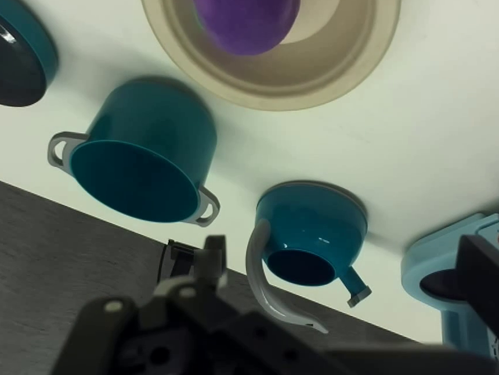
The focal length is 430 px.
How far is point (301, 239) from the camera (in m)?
0.406
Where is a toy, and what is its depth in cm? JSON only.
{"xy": [249, 19], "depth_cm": 21.9}
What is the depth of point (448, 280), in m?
0.452
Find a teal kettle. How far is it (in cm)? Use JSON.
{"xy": [311, 225], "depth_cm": 40.7}
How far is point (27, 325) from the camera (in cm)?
71.3
